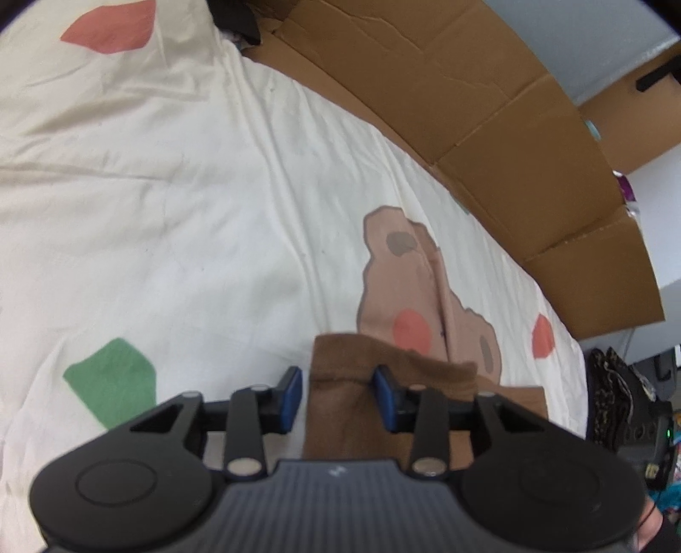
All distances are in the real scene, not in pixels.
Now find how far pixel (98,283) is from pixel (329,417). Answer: About 128 mm, straight-line.
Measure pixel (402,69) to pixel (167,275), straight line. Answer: About 369 mm apart.
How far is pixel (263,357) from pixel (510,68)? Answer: 405 mm or so.
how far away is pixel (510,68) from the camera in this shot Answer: Approximately 256 mm.
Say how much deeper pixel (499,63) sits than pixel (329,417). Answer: The gap is 117 mm.
